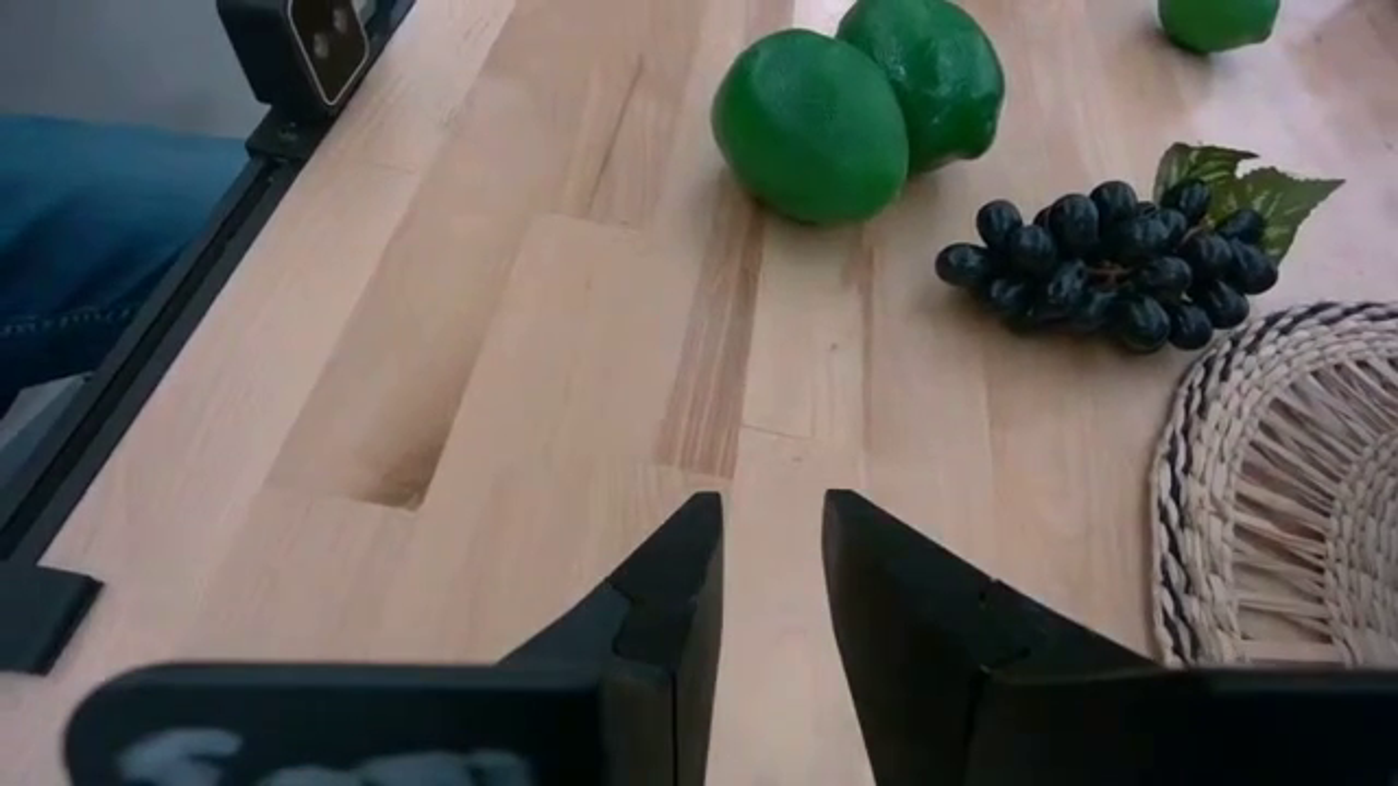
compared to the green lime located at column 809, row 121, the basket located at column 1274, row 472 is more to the right in this shot.
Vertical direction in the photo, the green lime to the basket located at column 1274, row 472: down.
